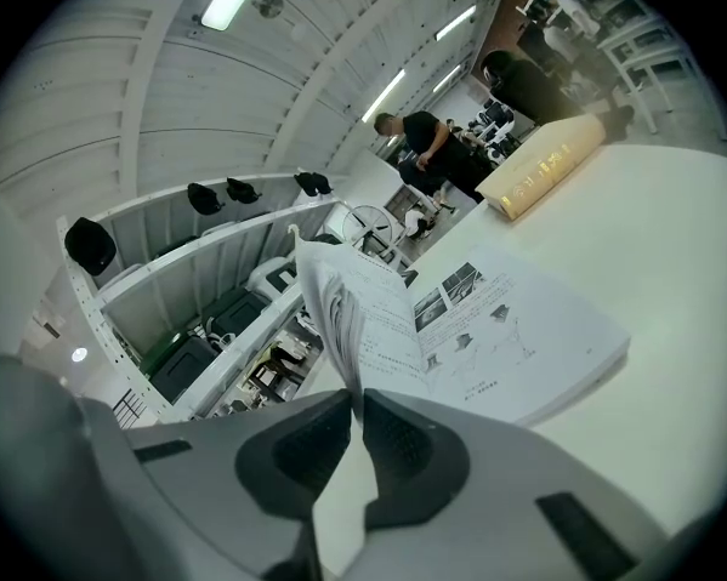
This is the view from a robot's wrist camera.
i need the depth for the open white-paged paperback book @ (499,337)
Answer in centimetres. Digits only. 13.3
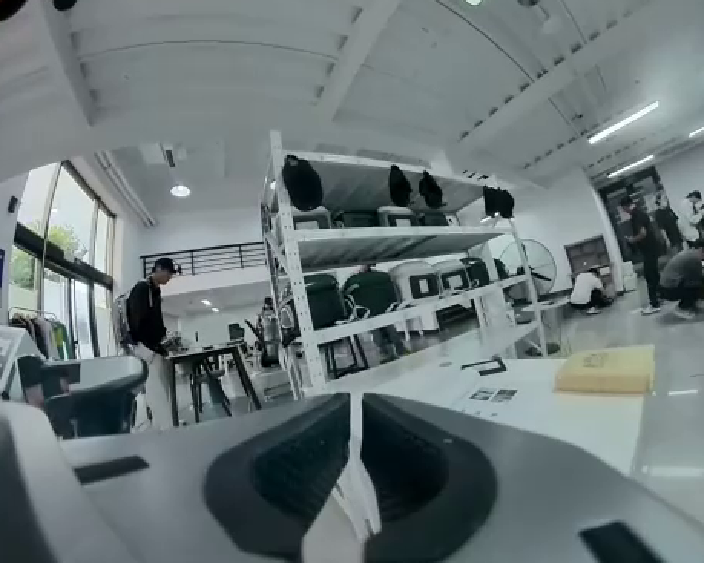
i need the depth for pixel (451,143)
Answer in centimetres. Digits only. 262.4
